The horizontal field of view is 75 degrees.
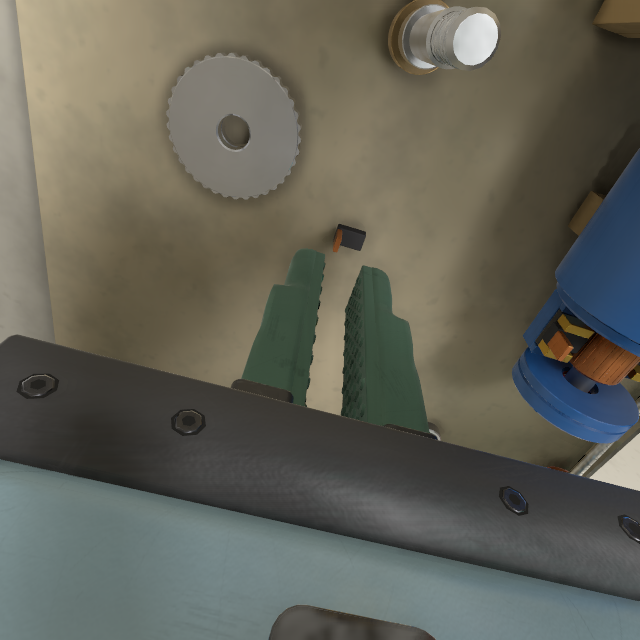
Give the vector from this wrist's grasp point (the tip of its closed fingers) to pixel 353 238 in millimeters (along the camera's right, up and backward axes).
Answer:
(9, 22, -31)

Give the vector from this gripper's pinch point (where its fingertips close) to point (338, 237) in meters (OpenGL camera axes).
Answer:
(0.002, 0.021, -0.022)

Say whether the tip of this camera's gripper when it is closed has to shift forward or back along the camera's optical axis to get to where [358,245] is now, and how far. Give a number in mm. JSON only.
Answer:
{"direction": "forward", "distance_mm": 33}

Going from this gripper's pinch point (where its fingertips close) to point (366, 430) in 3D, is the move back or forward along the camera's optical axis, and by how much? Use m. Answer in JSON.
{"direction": "back", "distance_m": 0.085}

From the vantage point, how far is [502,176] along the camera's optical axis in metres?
0.169

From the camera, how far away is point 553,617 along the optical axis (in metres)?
0.050

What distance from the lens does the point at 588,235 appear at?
5.50 inches

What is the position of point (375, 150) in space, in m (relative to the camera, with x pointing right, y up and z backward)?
(0.022, 0.068, -0.167)

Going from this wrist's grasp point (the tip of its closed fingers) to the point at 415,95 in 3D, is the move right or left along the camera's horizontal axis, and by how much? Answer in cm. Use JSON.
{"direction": "right", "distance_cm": 3.0}

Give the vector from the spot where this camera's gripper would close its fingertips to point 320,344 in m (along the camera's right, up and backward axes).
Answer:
(-0.006, -0.027, -0.073)

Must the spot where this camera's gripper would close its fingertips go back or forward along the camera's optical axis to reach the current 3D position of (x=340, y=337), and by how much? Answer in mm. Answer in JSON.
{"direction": "forward", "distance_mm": 69}

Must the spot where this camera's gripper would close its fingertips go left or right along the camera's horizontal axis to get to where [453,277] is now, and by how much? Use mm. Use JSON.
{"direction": "right", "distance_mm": 57}

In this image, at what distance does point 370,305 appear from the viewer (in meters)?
0.125

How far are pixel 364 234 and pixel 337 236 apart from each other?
0.015 m

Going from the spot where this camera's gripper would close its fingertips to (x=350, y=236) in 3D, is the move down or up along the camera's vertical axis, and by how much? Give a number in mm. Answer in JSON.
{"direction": "up", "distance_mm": 23}

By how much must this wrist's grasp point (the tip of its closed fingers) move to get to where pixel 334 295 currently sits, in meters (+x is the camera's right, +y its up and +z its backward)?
(0.001, -0.002, -0.054)

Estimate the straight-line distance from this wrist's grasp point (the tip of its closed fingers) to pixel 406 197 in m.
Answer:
0.055

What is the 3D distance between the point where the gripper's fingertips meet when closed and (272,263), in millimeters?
56
